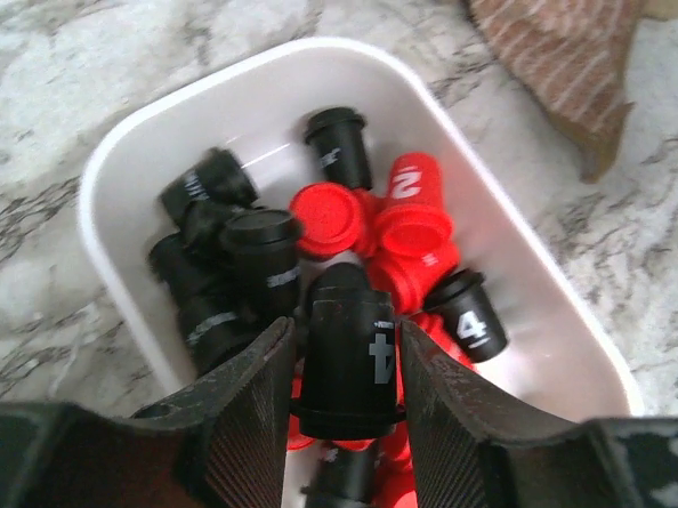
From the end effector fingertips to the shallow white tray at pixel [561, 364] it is 13.3 cm.
